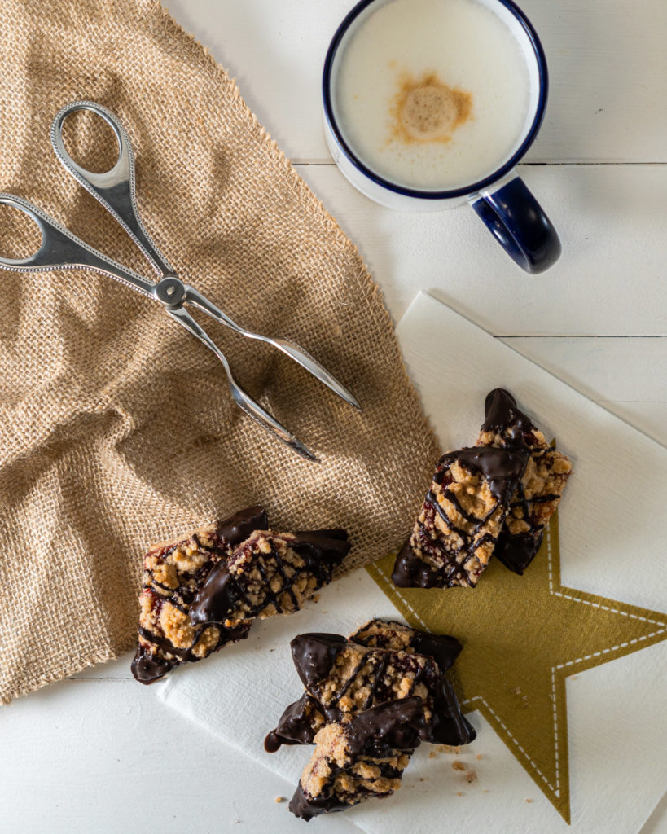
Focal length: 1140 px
real length of the tong prong at (275, 343) (meters) = 0.080
width of the mug handle at (519, 223) (meters) = 0.020
measured distance the mug handle at (519, 223) to the tong prong at (275, 343) (meters) = 0.101
the mug handle at (519, 223) depth value (meters) = 0.401
